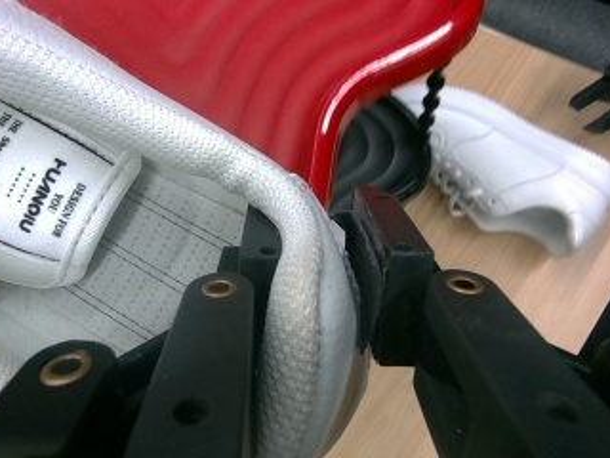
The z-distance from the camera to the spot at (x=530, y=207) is 442 mm.
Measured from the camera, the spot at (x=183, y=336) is 63 mm away.
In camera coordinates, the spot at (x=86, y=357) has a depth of 61 mm.
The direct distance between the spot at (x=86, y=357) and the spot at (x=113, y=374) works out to 5 mm.
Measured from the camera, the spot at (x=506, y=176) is 444 mm away.
